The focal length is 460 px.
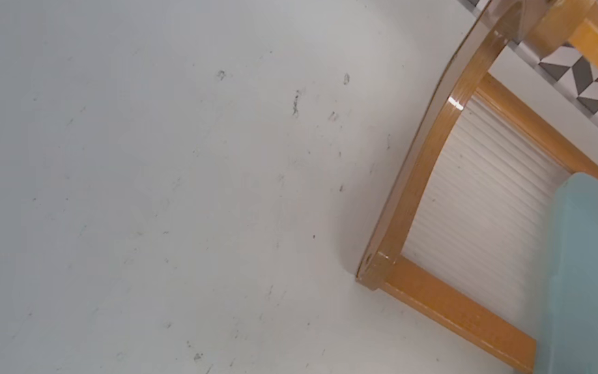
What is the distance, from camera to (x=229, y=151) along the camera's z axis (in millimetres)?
291

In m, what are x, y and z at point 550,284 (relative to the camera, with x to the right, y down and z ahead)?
(0.170, 0.059, 0.278)

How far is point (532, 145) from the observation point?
13.75 inches

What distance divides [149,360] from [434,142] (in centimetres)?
18.5

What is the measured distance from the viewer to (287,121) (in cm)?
31.2

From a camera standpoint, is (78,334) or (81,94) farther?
(81,94)

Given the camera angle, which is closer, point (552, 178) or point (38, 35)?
point (38, 35)

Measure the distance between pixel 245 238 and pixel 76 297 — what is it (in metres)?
0.079

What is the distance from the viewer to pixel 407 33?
385mm

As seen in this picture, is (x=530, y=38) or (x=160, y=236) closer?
(x=530, y=38)

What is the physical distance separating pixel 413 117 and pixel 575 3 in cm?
19.5

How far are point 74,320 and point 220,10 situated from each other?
0.197m

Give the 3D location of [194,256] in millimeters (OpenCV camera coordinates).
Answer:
(-50, 36, 256)

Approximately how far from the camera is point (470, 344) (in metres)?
0.267

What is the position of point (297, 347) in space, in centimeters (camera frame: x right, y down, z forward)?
(0.0, 8.0, 24.3)

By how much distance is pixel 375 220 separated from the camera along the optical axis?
0.963 ft

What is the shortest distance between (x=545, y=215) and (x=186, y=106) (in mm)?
254

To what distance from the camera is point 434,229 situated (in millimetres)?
290

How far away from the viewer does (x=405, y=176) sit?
0.874 ft

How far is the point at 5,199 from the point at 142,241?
54 millimetres

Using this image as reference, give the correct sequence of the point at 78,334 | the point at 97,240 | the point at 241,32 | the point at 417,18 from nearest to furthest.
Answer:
the point at 78,334
the point at 97,240
the point at 241,32
the point at 417,18

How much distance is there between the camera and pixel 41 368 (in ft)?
0.711

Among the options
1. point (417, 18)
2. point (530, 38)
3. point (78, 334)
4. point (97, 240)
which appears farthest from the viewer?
point (417, 18)
